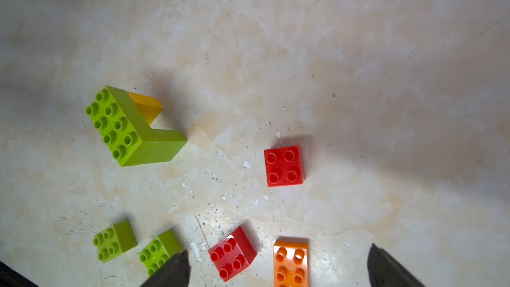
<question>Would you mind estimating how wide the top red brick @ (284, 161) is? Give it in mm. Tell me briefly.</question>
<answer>About 34 millimetres, judging by the image.</answer>
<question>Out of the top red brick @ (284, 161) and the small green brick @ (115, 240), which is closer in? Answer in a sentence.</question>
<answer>Pretty sure it's the top red brick.</answer>
